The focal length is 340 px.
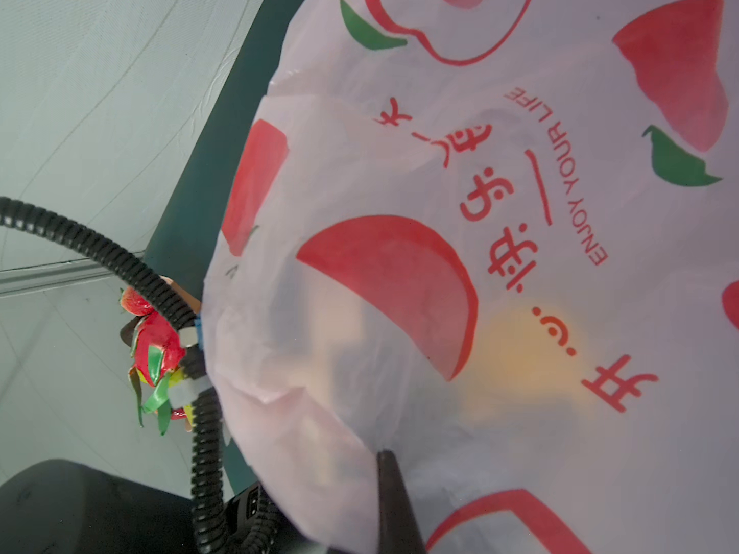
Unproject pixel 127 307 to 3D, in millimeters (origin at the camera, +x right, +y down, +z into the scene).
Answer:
(-403, 46, 571)

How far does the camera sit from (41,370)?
61.4 cm

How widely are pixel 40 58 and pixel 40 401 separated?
540mm

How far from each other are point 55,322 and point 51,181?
304 mm

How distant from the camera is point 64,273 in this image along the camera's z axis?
67.5 cm

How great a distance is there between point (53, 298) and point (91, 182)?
0.290 metres

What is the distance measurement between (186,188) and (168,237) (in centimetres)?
14.0

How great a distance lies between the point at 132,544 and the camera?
0.113m

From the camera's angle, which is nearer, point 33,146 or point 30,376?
point 33,146

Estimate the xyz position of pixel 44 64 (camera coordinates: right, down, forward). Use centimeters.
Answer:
(-33.1, -20.2, 34.8)

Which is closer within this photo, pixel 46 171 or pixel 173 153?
pixel 46 171

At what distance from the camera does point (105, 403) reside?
0.654 metres

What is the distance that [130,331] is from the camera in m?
0.600

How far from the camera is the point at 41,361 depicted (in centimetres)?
61.8

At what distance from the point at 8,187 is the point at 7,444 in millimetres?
394

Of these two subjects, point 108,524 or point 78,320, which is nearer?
point 108,524

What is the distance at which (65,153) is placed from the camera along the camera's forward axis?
0.454 meters

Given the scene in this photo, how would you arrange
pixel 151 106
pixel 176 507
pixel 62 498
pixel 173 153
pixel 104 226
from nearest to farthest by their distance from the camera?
pixel 62 498, pixel 176 507, pixel 151 106, pixel 173 153, pixel 104 226

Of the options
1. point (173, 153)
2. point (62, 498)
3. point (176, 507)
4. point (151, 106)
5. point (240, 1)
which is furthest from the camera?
point (173, 153)

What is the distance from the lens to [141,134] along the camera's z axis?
0.490 metres

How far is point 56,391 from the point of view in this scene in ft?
2.020

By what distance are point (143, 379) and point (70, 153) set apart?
1.095 ft

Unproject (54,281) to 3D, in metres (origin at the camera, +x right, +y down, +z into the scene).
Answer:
(-0.610, 0.007, 0.665)
